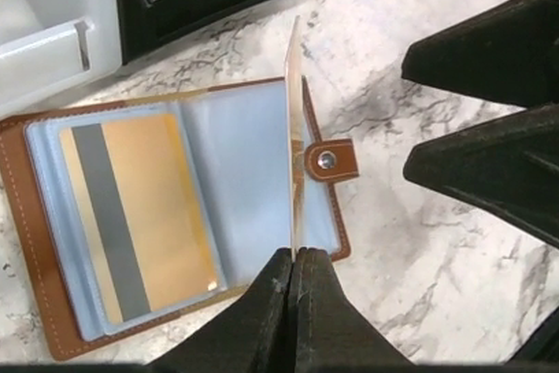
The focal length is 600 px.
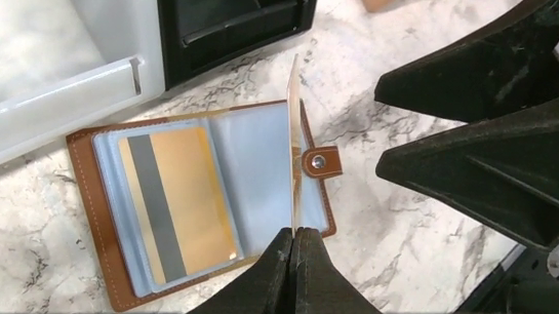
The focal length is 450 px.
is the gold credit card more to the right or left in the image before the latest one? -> left
